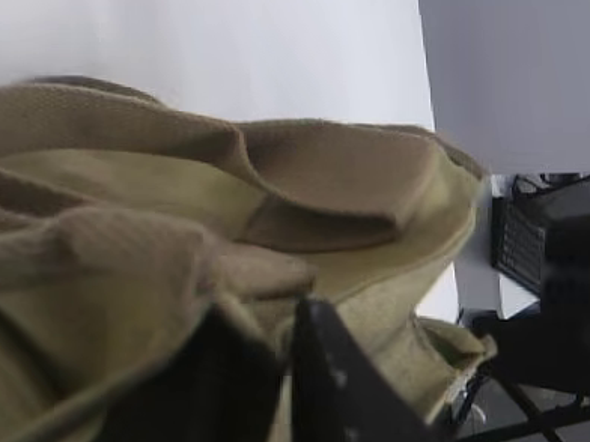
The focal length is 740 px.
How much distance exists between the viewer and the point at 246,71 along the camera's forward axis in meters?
0.35

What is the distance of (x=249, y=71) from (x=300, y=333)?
0.26m

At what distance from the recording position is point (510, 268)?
60.06 inches

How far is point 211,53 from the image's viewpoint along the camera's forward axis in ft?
1.07

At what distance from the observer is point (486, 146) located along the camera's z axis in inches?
47.25

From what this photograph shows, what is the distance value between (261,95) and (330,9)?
101 millimetres

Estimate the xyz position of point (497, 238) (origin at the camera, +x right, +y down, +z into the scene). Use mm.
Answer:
(392, 32, 1480)

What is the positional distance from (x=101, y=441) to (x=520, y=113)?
3.722 feet

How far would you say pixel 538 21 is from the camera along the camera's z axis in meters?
1.01

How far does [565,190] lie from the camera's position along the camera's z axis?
160.3cm

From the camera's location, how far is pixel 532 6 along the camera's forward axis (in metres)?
0.99

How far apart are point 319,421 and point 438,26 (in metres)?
1.02

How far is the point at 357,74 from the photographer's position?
0.46 metres

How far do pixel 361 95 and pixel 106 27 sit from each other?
23.3 cm

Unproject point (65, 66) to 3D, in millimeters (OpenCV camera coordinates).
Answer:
(-79, -53, 250)

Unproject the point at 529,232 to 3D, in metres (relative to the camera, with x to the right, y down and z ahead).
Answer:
(0.497, 0.022, 1.626)

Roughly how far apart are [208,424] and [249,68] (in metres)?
0.29

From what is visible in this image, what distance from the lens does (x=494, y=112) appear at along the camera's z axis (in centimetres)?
114.4
